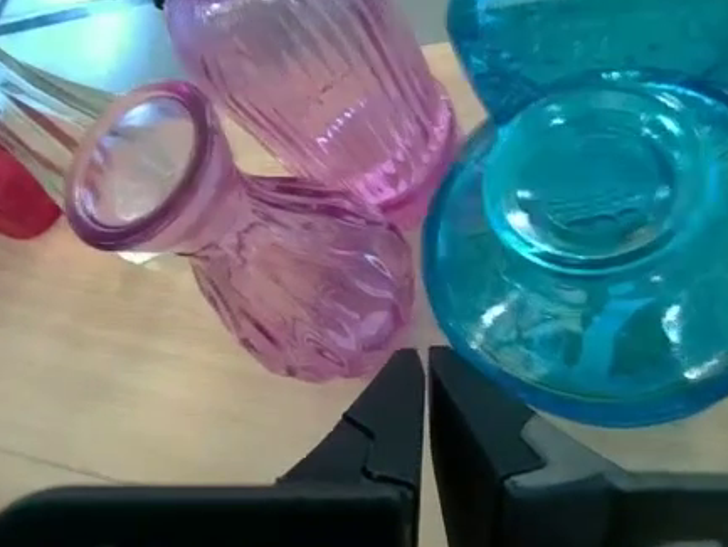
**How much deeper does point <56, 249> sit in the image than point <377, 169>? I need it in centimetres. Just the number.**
11.9

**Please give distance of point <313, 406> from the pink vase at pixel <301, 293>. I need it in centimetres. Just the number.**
6.8

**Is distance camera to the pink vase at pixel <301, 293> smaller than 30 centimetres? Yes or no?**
Yes.

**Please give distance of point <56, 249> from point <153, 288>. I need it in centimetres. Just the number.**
7.9

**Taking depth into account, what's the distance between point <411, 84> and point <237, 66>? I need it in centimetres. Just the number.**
5.1

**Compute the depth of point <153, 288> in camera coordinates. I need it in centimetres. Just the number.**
24.9

